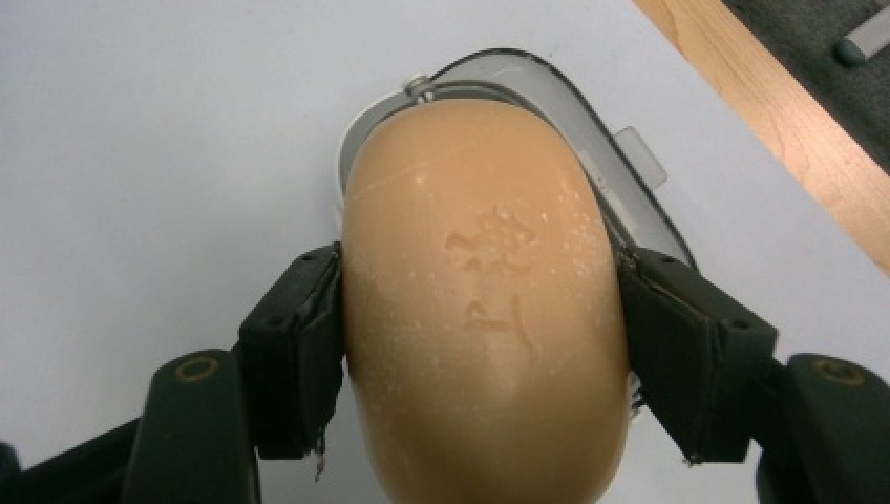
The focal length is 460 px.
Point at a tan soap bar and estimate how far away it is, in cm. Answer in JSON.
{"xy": [485, 351], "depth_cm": 7.4}
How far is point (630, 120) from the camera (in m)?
0.212
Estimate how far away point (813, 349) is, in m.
0.192
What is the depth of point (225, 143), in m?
0.195
